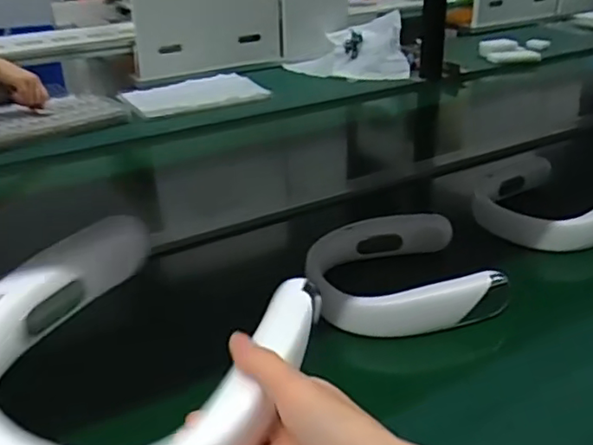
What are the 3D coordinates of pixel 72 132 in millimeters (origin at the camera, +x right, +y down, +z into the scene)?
(-463, -187, 1253)

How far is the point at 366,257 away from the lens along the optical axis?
2.514ft

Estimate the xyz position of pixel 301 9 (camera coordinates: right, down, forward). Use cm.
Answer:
(1.5, -59.8, 171.9)

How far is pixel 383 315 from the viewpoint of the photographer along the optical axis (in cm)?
64.5

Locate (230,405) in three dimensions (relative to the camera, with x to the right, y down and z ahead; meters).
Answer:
(-0.036, 0.100, 0.332)

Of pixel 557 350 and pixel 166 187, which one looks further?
pixel 166 187

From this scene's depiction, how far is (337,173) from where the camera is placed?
1977mm

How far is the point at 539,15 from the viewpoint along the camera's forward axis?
225.6 centimetres

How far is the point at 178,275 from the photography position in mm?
2406

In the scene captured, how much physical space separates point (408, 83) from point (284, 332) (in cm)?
129.2

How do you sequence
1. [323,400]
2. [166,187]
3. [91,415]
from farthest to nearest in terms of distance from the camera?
[91,415]
[166,187]
[323,400]

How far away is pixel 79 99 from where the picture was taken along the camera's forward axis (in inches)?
56.25

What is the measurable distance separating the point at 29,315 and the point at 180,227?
4.631 ft

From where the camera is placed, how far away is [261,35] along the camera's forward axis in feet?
5.60

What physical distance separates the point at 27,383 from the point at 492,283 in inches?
80.52

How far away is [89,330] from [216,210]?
0.89 meters

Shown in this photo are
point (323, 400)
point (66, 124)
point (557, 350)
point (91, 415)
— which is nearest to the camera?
point (323, 400)

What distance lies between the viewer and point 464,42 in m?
1.88

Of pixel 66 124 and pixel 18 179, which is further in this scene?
pixel 18 179

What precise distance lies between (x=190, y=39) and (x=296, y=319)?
1393mm

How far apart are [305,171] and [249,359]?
1563mm

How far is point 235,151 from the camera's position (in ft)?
5.86

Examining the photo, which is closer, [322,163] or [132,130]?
[132,130]
